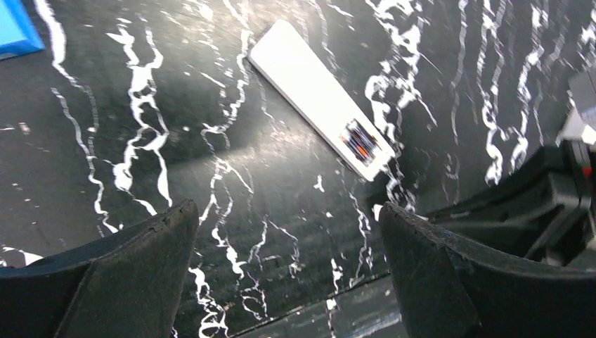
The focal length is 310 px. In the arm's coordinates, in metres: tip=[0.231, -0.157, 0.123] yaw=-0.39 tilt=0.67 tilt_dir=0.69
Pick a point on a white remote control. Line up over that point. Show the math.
White remote control: at (282, 56)
Where the gripper would land: (242, 156)
Offset right in the image ≈ 0.028 m
Offset up in the image ≈ 0.075 m
Image right, in the arm's axes = (cos(yaw), sin(yaw)) = (cos(-0.39), sin(-0.39)) = (0.925, -0.380)
Image up, in the arm's axes = (-sin(yaw), cos(yaw)) = (0.380, 0.925)
Move = offset right · image right + offset up · image up = 0.028 · (0.925, -0.380) + 0.075 · (0.380, 0.925) = (0.054, 0.059) m
New position = tip + move = (0.231, -0.157) + (0.054, 0.059) = (0.285, -0.098) m
Length of the move = √(0.054² + 0.059²) = 0.080 m
Lined up already (within 0.02 m)? 0.080 ≥ 0.02, so no
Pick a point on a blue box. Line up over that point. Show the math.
Blue box: at (21, 42)
Where the gripper would land: (242, 156)
Offset right in the image ≈ -0.123 m
Offset up in the image ≈ 0.079 m
Image right, in the arm's axes = (cos(yaw), sin(yaw)) = (cos(-0.39), sin(-0.39)) = (0.925, -0.380)
Image up, in the arm's axes = (-sin(yaw), cos(yaw)) = (0.380, 0.925)
Move = offset right · image right + offset up · image up = -0.123 · (0.925, -0.380) + 0.079 · (0.380, 0.925) = (-0.084, 0.120) m
New position = tip + move = (0.231, -0.157) + (-0.084, 0.120) = (0.147, -0.037) m
Length of the move = √((-0.084)² + 0.120²) = 0.146 m
Lined up already (within 0.02 m)? 0.146 ≥ 0.02, so no
